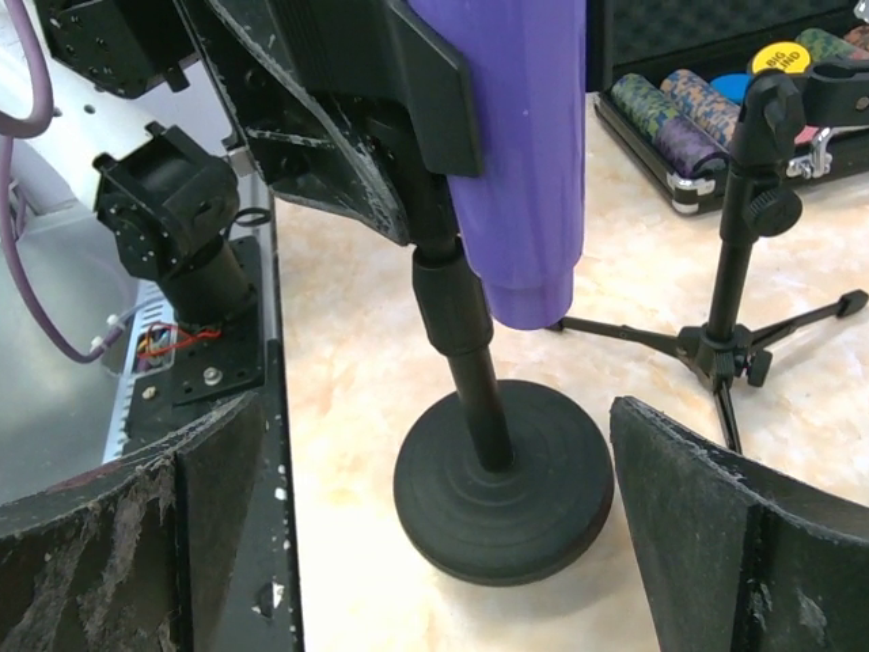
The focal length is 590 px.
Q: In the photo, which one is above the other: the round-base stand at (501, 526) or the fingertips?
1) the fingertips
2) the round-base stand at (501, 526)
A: 1
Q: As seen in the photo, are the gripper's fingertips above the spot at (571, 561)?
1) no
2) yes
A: 2
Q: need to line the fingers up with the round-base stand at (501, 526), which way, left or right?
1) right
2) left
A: 1
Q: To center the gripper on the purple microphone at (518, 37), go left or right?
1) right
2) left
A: 1
